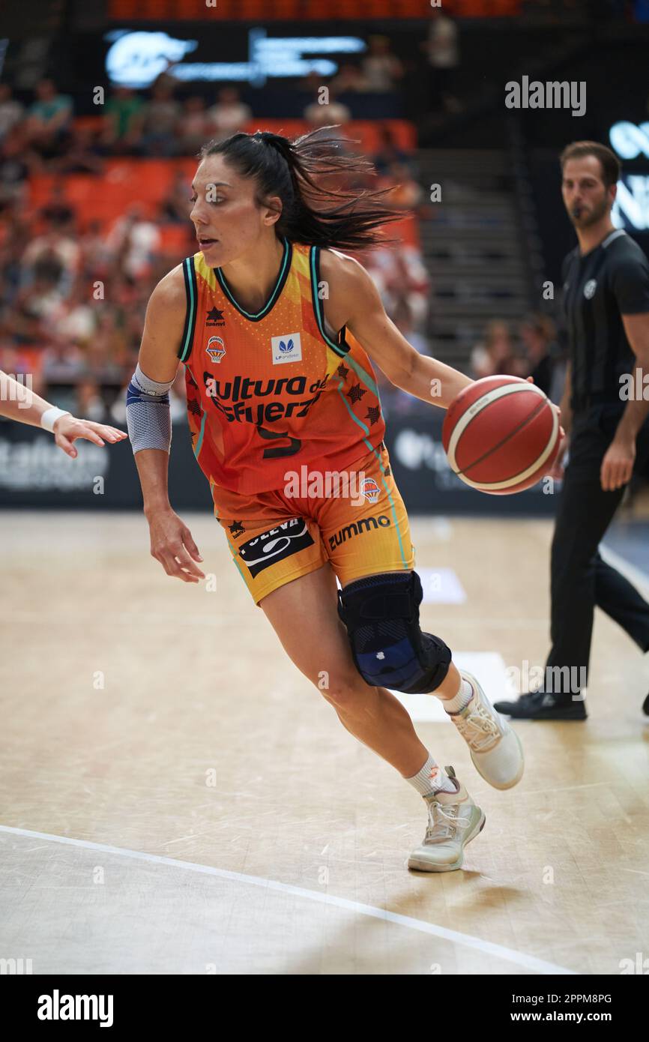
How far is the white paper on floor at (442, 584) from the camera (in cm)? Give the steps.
Edge pixels: (423, 592), (465, 592)
True span ≈ 28.4 cm
Span in pixels = 465 - 423 = 42 px
Focal length ≈ 1180 px
Depth = focal length * true span / span in pixels = 1180 * 28.4 / 42 = 797.9 cm
